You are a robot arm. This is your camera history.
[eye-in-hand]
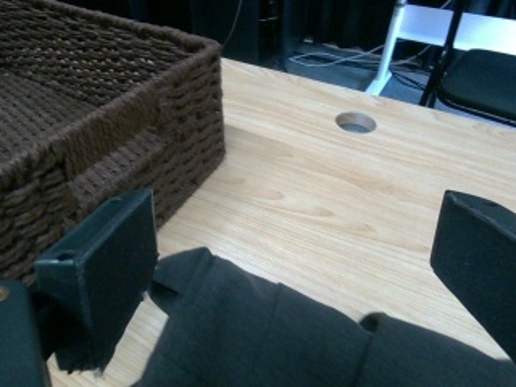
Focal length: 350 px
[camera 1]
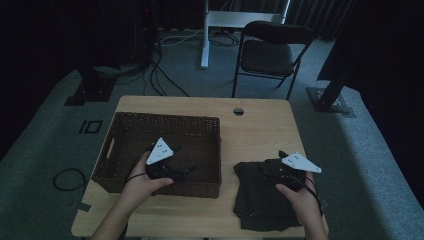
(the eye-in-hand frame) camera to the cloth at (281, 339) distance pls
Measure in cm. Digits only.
18.4

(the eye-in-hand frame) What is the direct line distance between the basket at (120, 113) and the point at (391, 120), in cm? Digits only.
33.9

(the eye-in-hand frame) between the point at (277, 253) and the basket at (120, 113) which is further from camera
point at (277, 253)

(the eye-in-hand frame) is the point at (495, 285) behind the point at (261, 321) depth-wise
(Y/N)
N

